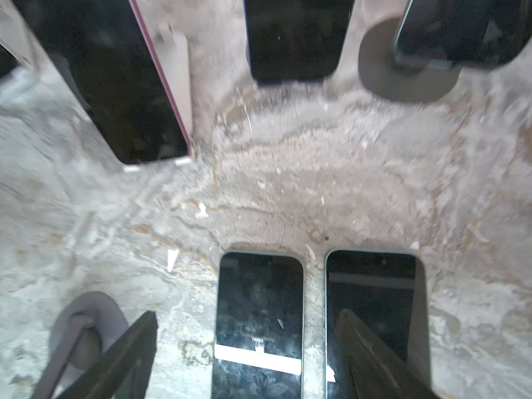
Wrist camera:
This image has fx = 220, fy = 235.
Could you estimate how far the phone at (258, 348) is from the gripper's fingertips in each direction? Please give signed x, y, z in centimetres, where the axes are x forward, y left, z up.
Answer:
(8.5, -1.1, -6.5)
